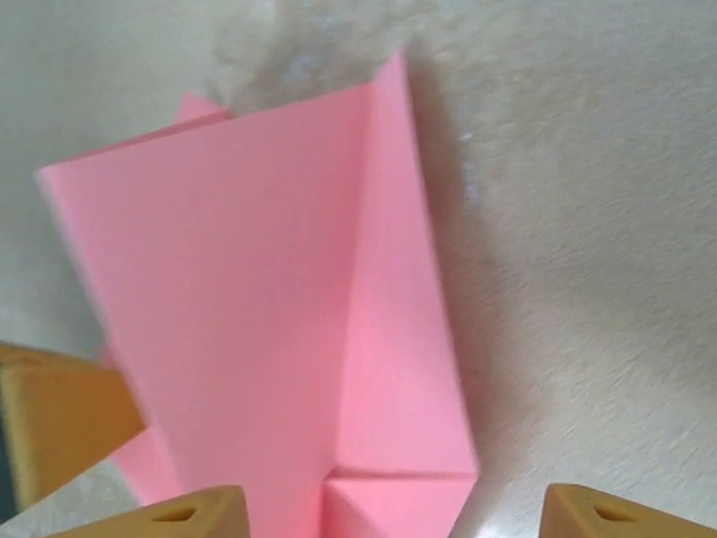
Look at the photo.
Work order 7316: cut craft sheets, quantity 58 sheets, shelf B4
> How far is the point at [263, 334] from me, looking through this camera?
roughly 14.7 cm
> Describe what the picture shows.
A folded piece of pink paper lies on a pale, speckled surface, with tan gripper fingers at the bottom edge and an orange-tan object at the left.
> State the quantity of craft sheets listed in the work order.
58 sheets
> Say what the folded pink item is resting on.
a pale, speckled surface
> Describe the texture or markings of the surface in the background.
It is greyish-beige with a mottled, speckled look and some shiny spots.
